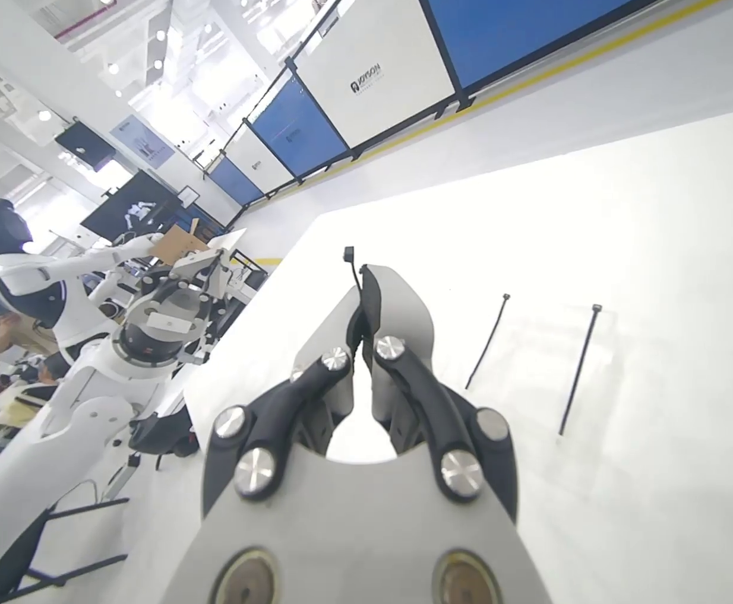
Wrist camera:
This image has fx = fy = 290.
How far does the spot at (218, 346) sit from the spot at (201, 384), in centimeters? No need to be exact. About 10 centimeters.
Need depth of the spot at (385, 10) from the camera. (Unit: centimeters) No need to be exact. About 172 centimeters.
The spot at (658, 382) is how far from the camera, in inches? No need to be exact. About 7 inches.
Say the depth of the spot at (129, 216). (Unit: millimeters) About 4095 millimeters.
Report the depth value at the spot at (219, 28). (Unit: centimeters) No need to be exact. About 445 centimeters.
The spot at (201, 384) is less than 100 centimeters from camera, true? Yes.
